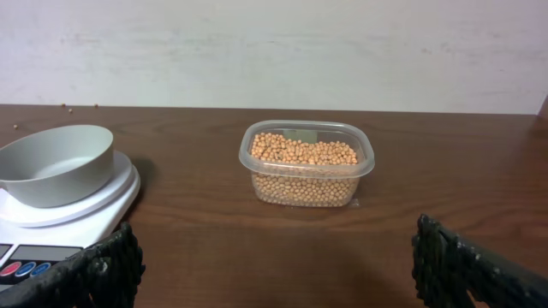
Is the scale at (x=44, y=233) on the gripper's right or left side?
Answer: Left!
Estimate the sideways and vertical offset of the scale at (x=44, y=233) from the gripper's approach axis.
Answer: The gripper should go 23.6 cm to the left and 12.5 cm down.
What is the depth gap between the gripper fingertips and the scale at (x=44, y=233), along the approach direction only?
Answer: 15.1 cm more.
